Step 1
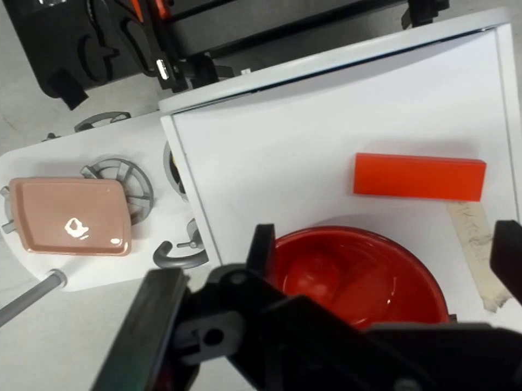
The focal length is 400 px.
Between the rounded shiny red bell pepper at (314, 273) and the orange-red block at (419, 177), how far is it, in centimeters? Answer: 10.5 centimeters
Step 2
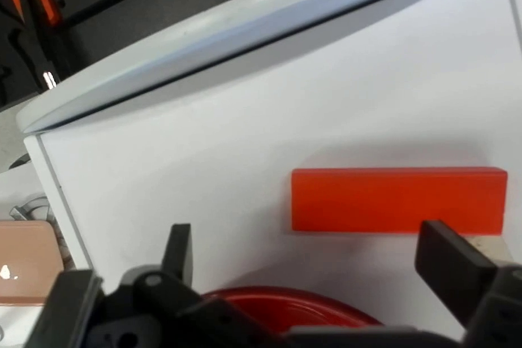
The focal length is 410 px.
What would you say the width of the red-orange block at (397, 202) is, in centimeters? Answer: 3.1 centimeters
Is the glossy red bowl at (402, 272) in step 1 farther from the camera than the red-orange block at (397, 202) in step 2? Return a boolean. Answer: true
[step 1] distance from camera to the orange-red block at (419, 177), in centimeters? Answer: 29.0 centimeters
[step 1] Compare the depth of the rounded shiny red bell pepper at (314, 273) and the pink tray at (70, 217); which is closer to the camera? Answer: the rounded shiny red bell pepper
